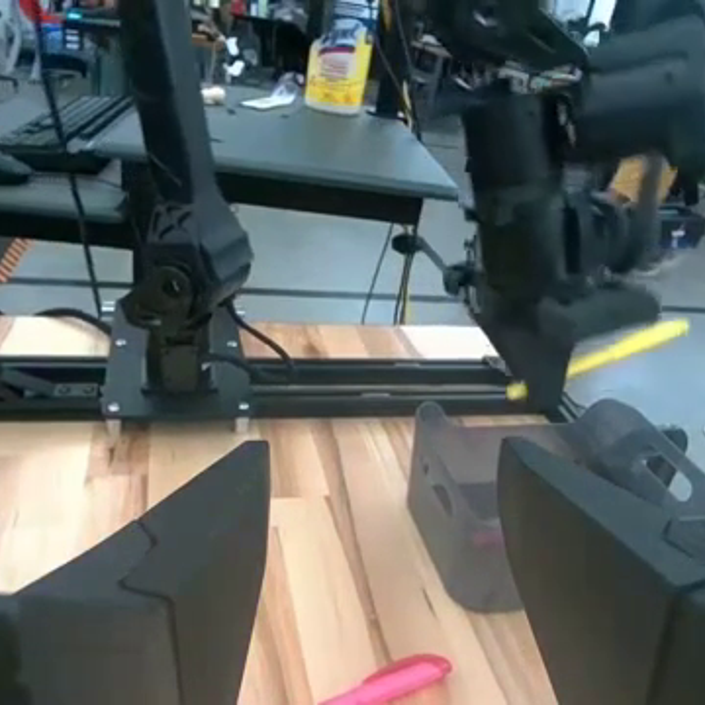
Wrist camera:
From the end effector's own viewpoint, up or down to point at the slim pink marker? down
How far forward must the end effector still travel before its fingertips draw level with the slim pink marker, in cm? around 18.8 centimeters
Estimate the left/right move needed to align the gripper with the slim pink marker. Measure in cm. right: 4.5 centimeters
